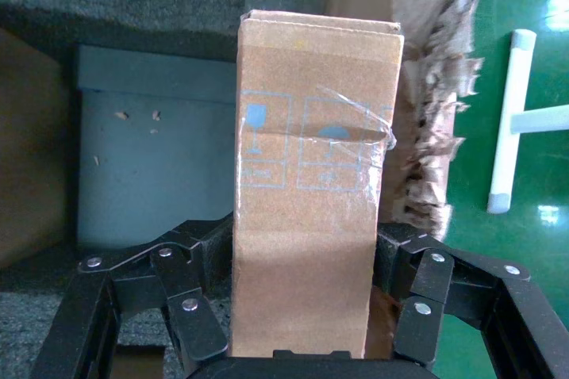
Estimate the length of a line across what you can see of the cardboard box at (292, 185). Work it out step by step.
Physical size ~ 5.0 cm
Endpoints: (236, 182), (379, 190)
Size in the image = sqrt((379 - 236)**2 + (190 - 182)**2) = 143 px
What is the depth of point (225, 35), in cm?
27.7
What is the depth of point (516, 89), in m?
0.366
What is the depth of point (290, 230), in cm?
12.2
